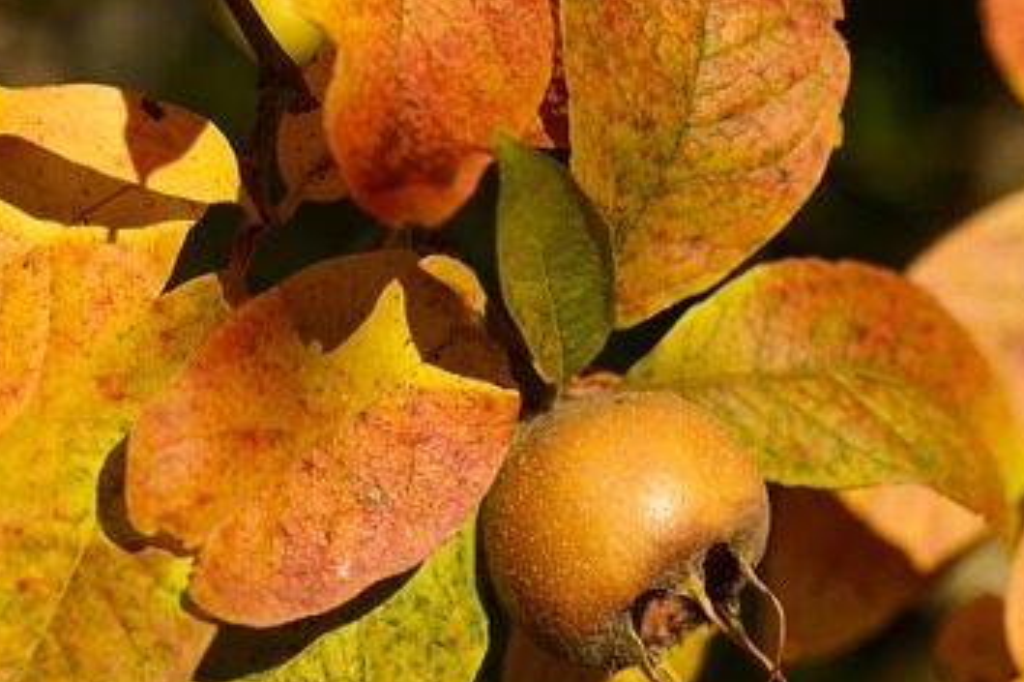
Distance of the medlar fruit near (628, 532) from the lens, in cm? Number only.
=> 39
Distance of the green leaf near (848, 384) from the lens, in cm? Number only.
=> 43
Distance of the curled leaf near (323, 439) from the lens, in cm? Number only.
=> 38
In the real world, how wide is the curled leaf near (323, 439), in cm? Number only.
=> 3
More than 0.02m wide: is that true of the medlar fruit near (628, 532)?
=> yes
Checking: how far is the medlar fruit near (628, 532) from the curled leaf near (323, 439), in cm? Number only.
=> 4
